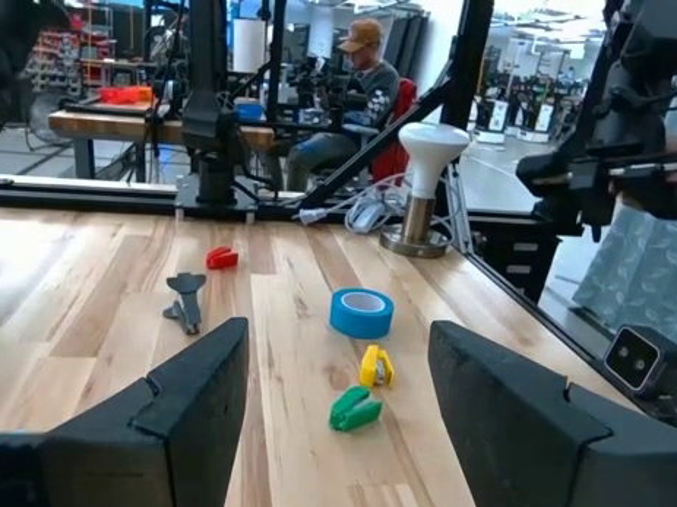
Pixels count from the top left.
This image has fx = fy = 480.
Before the grasp: does the blue tape roll at (361,306) fit within a 45 millimeters grip aperture?
No
What is the depth value of the blue tape roll at (361,306)?
476 millimeters
